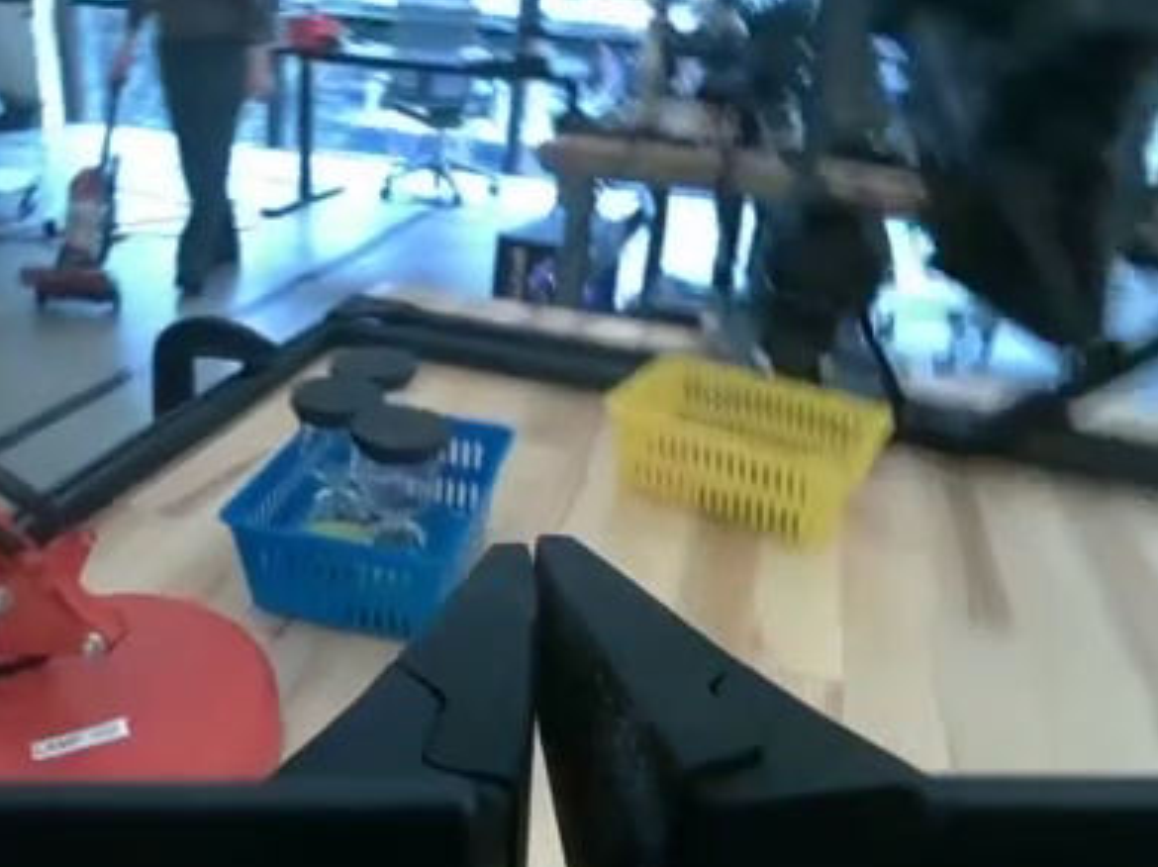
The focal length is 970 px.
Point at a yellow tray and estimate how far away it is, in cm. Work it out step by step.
Pixel: (731, 473)
Edge pixels: (607, 407), (859, 479)
Span in pixels = √((859 - 607)² + (479 - 407)²) = 262 px
Real span ≈ 14.8 cm
Depth = focal length · real span / span in pixels = 970 · 14.8 / 262 = 54.8 cm
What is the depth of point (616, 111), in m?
2.133
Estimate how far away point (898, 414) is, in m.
0.693
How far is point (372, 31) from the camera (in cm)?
446.3
